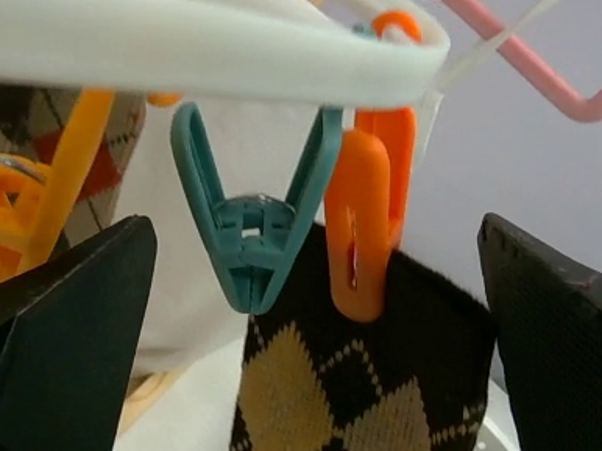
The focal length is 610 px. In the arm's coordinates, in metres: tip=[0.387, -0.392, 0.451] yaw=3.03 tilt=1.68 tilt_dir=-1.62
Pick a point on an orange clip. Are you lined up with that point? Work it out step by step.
Orange clip: at (368, 186)
Spot straight below the gripper: (309, 230)
Offset right in the picture ≈ 0.002 m
Offset up in the picture ≈ -0.005 m, after correcting for the viewing angle (in raw pixels, the point is above the landing spot)
Picture right, in the arm's axes = (cos(yaw), sin(yaw)) = (cos(3.03), sin(3.03)) = (-0.994, 0.111)
Picture up, in the arm's axes = (-sin(yaw), cos(yaw)) = (-0.111, -0.994)
Move = offset right · picture right + offset up · picture up = 0.002 · (-0.994, 0.111) + (-0.005) · (-0.111, -0.994) = (-0.001, 0.005) m
New position = tip + move = (0.387, -0.392) + (-0.001, 0.005) = (0.386, -0.387) m
Length of the move = √((-0.001)² + 0.005²) = 0.005 m
Lined up (within 0.02 m)? 0.005 < 0.02, so yes
